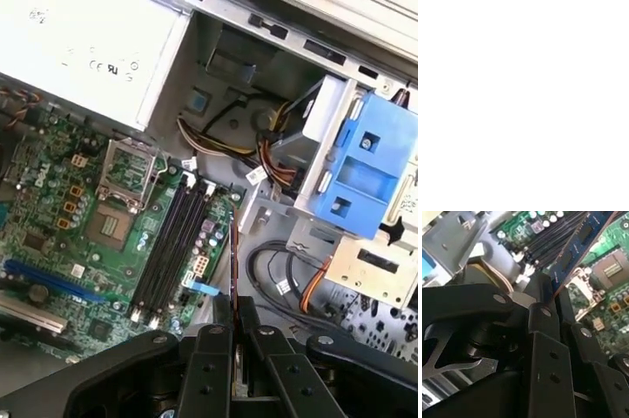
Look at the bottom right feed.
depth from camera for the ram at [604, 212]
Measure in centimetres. 13.8 cm
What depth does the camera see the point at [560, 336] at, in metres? 0.118 m
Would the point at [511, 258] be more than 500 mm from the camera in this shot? no
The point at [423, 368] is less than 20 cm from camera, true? yes
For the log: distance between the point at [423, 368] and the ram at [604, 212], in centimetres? 10.1 cm
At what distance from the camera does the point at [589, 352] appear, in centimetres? 11.0 cm
